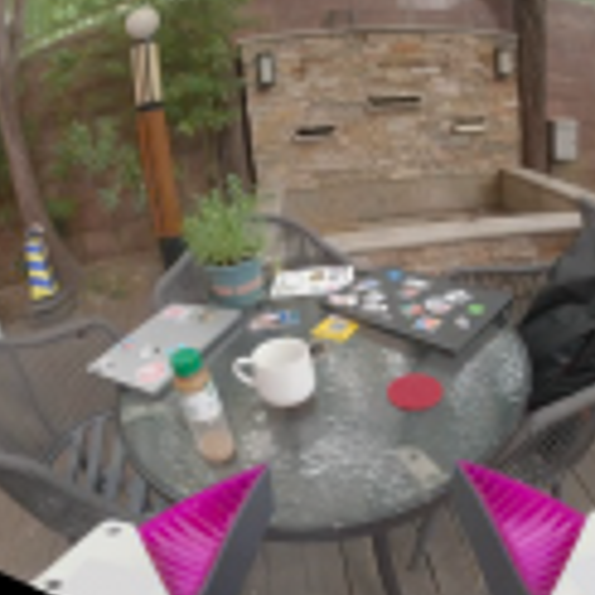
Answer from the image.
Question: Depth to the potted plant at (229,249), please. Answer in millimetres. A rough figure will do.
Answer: 988 mm, roughly.

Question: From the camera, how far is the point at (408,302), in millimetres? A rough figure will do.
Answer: It's about 875 mm away.

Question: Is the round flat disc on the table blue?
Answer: No, the round flat disc on the table is red.

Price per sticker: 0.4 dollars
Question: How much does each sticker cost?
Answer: 0.4 dollars

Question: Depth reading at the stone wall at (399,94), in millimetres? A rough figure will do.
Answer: Maybe 3527 mm.

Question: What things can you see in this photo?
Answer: A round glass table holds a mug, a bottle, a potted plant, a red disc, a laptop and stickers, with chairs around it and a stone wall behind.

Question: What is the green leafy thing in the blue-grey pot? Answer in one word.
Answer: Plant

